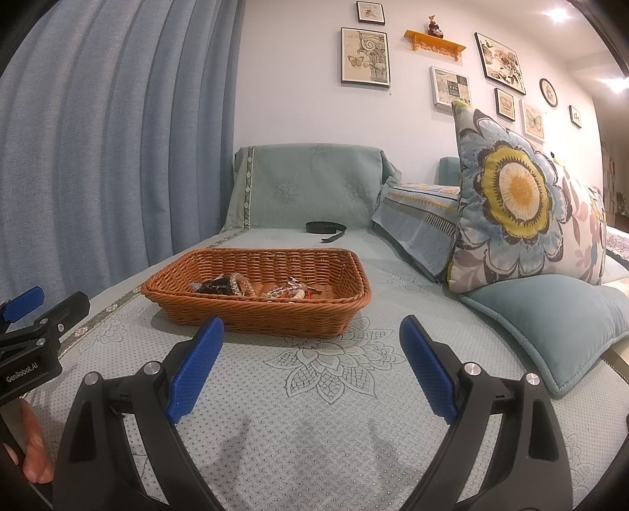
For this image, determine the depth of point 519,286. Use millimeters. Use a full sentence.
The z-distance from the camera to point 519,286 is 288 mm.
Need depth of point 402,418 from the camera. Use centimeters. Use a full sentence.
In camera coordinates, point 402,418 has a depth of 15.9 cm.
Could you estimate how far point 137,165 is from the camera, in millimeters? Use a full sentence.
Seen from the camera, point 137,165 lies at a depth of 557 mm.
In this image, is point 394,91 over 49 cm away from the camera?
Yes.
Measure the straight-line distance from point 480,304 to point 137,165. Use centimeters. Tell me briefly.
Straight-line distance, point 480,304 to point 137,165: 92.6 cm.
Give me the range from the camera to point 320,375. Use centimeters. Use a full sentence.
From where the picture was taken, point 320,375 is about 21.6 cm away.
